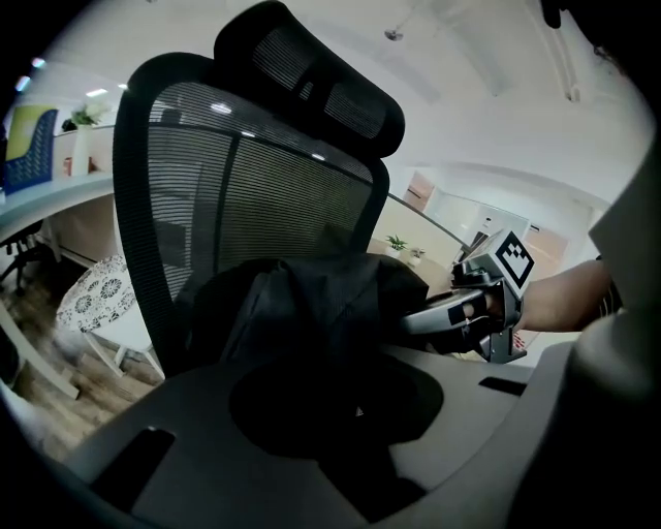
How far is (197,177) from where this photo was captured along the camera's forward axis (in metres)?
0.149

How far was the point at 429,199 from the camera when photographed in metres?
3.711

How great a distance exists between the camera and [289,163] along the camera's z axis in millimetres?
233

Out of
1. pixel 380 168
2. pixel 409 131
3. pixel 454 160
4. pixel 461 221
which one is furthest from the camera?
pixel 461 221

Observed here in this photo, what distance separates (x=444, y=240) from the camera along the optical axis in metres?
1.099

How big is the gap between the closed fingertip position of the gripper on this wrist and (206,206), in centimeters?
23.0

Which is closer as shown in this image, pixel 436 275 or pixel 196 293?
pixel 196 293

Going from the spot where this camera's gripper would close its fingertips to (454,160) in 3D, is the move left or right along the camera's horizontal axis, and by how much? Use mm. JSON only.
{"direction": "right", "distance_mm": 1995}

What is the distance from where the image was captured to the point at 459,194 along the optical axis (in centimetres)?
310.5

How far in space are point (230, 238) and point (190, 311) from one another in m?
0.123

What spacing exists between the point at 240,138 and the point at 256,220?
0.126 meters

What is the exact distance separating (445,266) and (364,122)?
1447mm

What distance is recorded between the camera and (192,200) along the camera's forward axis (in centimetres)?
15.5

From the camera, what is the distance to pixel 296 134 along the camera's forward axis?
0.726 feet

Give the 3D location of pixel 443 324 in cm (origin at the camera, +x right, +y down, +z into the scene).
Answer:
(12.4, 6.8, 14.5)

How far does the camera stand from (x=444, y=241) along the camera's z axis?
110.5 cm

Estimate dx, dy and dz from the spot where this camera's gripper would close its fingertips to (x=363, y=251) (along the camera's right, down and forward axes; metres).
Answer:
(0.074, -0.085, 0.293)

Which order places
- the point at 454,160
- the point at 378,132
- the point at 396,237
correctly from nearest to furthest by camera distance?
the point at 378,132, the point at 396,237, the point at 454,160

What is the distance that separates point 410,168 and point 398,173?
0.357 meters

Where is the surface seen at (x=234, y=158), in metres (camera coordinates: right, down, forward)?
(-0.137, -0.149, 0.175)

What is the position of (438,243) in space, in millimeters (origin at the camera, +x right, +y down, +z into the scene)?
(847, -162, 1093)

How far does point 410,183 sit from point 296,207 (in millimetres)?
4176

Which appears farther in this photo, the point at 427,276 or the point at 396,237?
the point at 396,237

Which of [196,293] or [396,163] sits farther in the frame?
[396,163]

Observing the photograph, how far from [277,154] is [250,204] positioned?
3.62 inches

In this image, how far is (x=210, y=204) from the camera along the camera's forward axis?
174 mm
